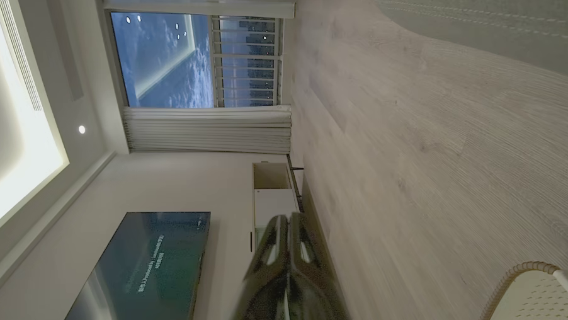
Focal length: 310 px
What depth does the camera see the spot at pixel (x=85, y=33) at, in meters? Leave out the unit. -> 3.478
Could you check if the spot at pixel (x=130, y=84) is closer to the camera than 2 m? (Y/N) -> N.
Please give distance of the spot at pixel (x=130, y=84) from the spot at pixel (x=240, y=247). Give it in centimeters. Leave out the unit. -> 272.9
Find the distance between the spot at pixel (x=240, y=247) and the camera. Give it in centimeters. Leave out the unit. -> 234.3
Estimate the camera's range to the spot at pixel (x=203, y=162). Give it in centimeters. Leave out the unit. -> 365.2
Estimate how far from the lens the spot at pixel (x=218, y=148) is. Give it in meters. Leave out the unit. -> 3.923
